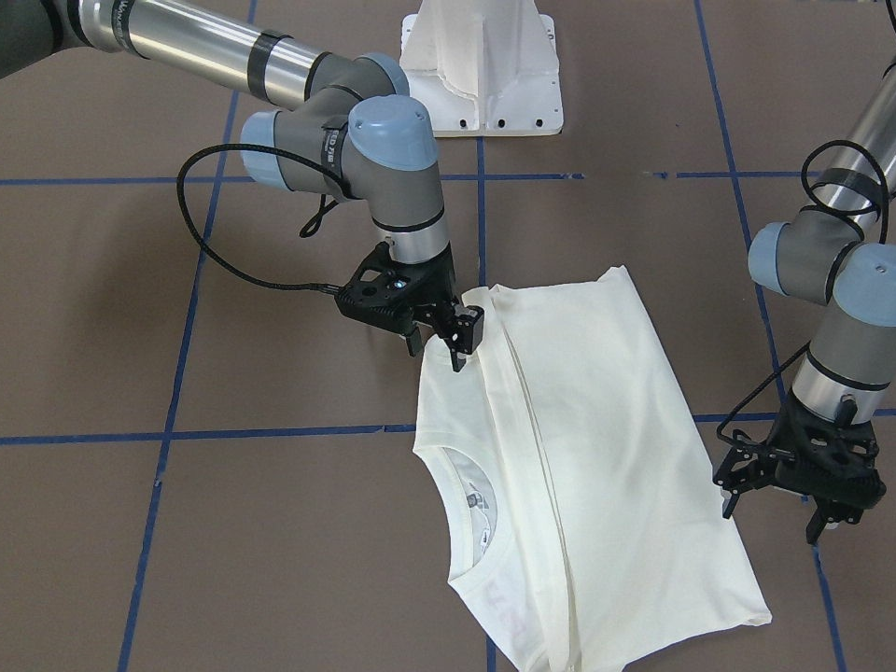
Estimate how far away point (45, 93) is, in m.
1.03
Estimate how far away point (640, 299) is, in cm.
91.1
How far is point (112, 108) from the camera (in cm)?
102.0
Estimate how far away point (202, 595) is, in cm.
73.3
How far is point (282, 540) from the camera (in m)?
0.77
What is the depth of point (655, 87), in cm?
109.6
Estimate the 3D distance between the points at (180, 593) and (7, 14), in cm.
63.6
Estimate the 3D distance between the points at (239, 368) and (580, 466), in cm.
46.4
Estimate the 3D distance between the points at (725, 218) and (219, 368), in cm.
75.5
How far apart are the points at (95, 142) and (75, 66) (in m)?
0.18
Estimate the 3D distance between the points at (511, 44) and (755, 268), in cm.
53.3
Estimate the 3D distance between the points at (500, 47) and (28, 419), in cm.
81.7
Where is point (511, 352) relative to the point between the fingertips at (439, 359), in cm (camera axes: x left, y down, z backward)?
-9.1, -0.9, -3.4
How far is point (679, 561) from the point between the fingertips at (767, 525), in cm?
11.2
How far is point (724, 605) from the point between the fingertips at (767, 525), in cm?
11.3
